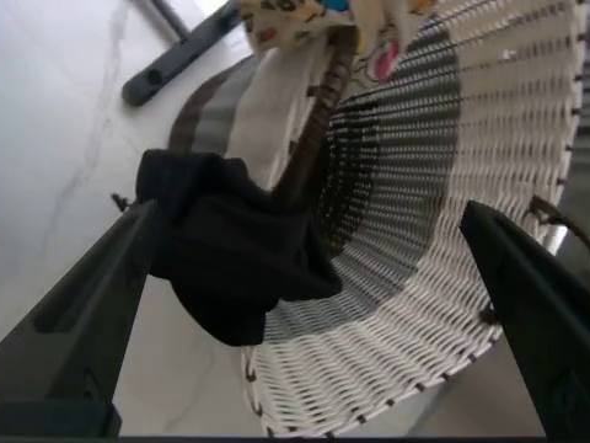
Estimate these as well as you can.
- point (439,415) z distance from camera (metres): 1.14
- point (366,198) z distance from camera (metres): 0.68
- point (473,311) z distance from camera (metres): 0.46
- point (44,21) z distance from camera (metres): 0.56
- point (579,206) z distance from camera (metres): 1.07
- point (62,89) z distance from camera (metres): 0.59
